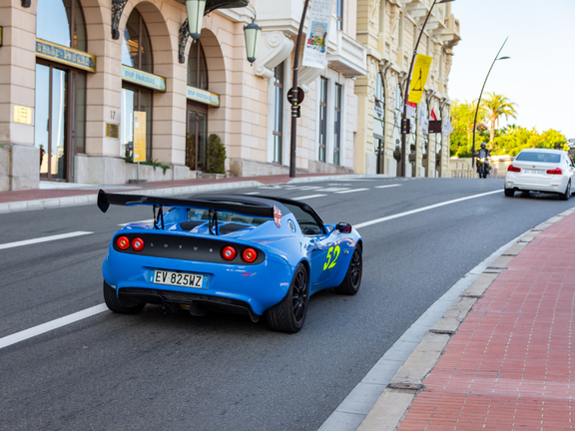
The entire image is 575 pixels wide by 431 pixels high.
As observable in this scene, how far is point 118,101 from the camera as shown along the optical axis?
913 inches

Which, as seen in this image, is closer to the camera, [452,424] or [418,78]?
[452,424]

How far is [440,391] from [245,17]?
27.6 meters

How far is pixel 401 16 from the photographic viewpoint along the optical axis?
54.4m

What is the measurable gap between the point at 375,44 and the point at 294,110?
70.8 feet

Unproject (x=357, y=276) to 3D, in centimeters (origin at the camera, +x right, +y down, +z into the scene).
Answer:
(76, 67, 781)

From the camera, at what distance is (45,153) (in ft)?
68.9

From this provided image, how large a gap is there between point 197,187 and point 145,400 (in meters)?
16.6

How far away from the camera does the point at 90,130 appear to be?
22487mm

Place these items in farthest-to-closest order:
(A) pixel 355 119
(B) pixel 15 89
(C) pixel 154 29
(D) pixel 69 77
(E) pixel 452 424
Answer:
(A) pixel 355 119
(C) pixel 154 29
(D) pixel 69 77
(B) pixel 15 89
(E) pixel 452 424

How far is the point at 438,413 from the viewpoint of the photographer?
3.84 meters

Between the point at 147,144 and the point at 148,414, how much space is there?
23.1 m

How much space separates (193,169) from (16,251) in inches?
776

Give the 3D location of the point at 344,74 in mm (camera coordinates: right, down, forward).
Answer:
(3331, -8201, 41733)

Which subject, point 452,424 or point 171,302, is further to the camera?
point 171,302

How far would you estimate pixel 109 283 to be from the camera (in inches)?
228

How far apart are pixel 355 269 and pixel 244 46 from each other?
23.7 meters

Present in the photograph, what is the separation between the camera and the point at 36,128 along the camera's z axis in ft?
67.5

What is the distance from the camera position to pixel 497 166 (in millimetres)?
69698

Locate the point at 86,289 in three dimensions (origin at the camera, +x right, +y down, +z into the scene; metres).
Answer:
(-2.01, 0.74, 7.16)

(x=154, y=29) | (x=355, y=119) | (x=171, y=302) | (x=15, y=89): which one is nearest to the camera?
(x=171, y=302)

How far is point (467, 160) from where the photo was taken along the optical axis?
247 feet

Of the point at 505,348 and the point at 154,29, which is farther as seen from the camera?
the point at 154,29
